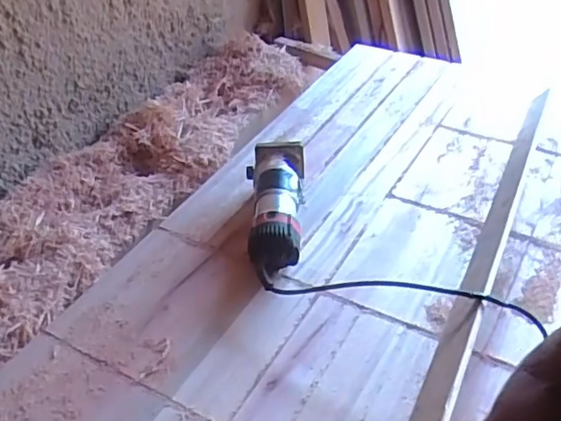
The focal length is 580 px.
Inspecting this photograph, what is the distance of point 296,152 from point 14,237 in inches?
18.87

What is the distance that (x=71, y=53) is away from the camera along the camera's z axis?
1057mm

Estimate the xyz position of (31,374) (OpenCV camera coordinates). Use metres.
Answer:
(-0.318, 0.209, 0.735)

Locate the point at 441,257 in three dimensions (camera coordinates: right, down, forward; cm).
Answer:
(24.0, 7.0, 86.4)

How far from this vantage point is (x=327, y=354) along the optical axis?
0.737m

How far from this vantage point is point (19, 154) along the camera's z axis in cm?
101.1

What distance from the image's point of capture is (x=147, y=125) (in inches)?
46.58

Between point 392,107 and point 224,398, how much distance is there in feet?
2.453

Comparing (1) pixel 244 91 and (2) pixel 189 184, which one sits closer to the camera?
(2) pixel 189 184

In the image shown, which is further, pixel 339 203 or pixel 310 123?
pixel 310 123

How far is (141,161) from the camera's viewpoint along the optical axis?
45.86 inches

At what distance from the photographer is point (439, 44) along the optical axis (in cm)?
192.1

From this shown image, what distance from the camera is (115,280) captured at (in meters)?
0.858

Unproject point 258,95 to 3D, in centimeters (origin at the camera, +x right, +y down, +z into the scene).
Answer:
(-5.1, -27.1, 136.1)

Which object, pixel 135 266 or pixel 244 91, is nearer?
pixel 135 266

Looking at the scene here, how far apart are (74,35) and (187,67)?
15.53 inches

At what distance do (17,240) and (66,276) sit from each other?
0.358ft

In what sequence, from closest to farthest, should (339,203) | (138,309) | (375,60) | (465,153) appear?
1. (138,309)
2. (339,203)
3. (465,153)
4. (375,60)

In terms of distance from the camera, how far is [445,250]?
87.3cm

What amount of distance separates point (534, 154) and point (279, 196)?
47.5cm

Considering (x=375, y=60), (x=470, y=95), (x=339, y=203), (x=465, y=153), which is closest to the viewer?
(x=339, y=203)

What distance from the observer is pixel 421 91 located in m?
1.265

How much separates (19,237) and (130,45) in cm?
47.9
